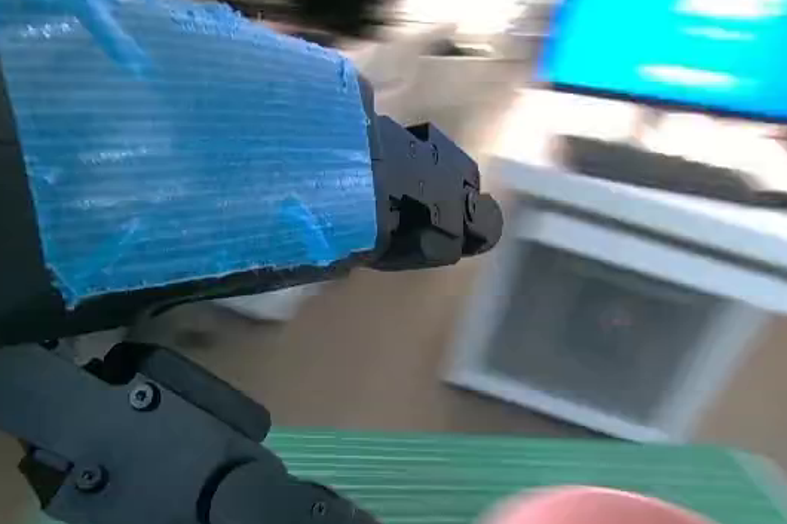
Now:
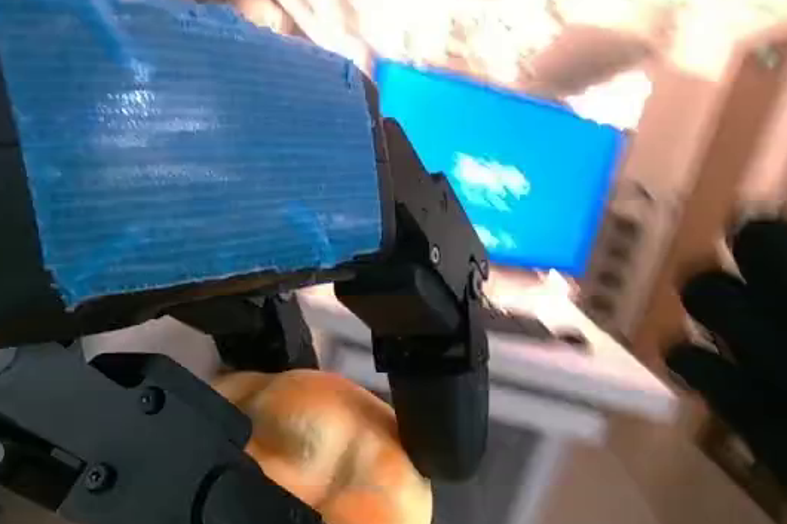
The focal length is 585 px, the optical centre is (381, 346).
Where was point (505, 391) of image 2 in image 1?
[711, 257]
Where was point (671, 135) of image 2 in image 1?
out of view
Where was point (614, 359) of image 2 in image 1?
out of view
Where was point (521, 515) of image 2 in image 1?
[696, 381]
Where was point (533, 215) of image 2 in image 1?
[779, 47]
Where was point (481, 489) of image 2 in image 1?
[656, 351]
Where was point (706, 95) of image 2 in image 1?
out of view
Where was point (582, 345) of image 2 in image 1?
out of view
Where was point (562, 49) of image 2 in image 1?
out of view
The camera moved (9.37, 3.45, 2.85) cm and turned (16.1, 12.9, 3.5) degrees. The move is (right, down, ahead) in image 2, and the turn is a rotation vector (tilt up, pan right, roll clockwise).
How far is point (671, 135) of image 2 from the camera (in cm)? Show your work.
Same point in image 1: out of view, so can't triangulate
Depth ≈ 351.7 cm
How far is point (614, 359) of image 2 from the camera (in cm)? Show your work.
Same point in image 1: out of view, so can't triangulate
Depth ≈ 113.4 cm
